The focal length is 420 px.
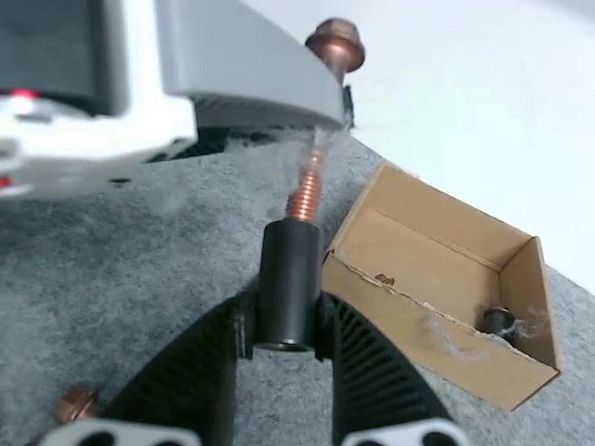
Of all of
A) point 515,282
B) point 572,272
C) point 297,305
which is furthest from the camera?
point 572,272

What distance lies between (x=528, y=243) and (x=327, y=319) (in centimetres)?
30.2

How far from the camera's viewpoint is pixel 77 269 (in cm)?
24.6

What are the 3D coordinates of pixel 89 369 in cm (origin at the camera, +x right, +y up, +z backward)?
(-10.7, -7.1, -20.6)

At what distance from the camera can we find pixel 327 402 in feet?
0.759

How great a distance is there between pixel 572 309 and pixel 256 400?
12.36 inches

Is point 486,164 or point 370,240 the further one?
point 486,164

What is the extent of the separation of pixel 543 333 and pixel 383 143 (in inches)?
11.53

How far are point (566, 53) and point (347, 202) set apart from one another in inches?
9.22

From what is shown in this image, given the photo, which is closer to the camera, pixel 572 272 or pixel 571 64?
pixel 571 64

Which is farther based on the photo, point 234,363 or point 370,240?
point 370,240

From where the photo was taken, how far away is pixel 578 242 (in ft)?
1.359

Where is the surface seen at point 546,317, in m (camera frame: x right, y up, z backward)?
(0.157, -0.062, -0.278)

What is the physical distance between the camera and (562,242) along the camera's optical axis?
42.3 centimetres

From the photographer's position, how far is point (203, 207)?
1.064 feet

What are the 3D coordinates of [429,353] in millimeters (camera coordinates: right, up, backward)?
(76, -82, -266)

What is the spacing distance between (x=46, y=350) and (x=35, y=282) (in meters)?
0.045

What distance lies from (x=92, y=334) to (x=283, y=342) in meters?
0.147

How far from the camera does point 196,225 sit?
30.7 cm

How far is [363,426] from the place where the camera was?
78 mm

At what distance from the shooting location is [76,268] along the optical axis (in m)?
0.246

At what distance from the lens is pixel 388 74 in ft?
1.558

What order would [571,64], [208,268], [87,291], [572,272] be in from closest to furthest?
[87,291], [208,268], [571,64], [572,272]
